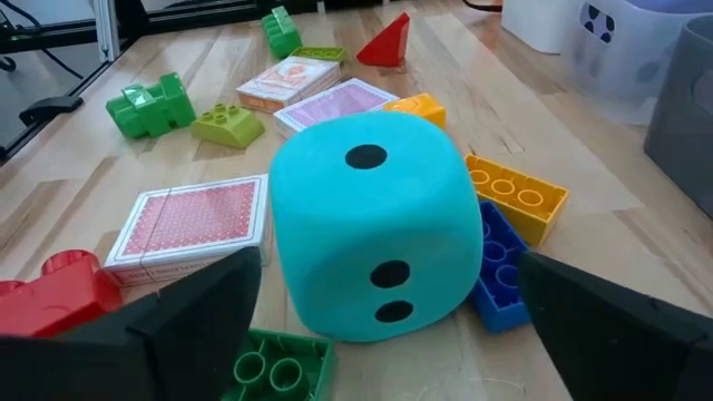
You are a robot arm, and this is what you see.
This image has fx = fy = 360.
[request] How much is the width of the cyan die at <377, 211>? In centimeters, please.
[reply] Probably around 7.6 centimeters.
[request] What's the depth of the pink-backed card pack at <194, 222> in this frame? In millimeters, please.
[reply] 219 millimeters from the camera.
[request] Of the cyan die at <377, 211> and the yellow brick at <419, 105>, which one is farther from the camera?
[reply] Farther: the yellow brick
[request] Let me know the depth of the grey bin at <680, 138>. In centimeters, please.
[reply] The camera is 21.9 centimeters from the grey bin at <680, 138>.
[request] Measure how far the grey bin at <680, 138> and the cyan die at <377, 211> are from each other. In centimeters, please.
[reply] Just about 21.7 centimeters.
